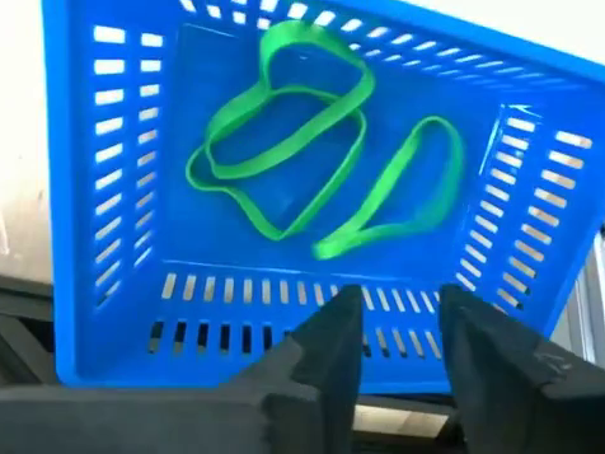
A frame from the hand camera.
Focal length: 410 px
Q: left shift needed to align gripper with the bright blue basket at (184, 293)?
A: Yes
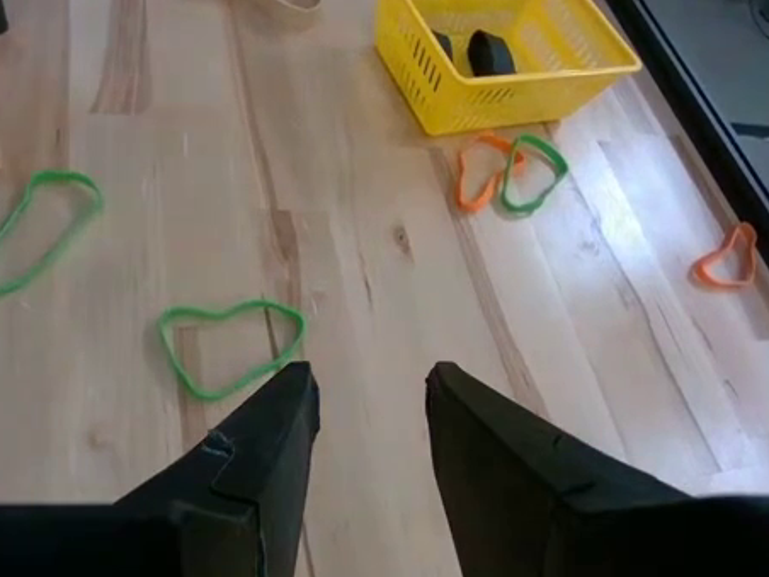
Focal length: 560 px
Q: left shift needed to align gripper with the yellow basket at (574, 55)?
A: No
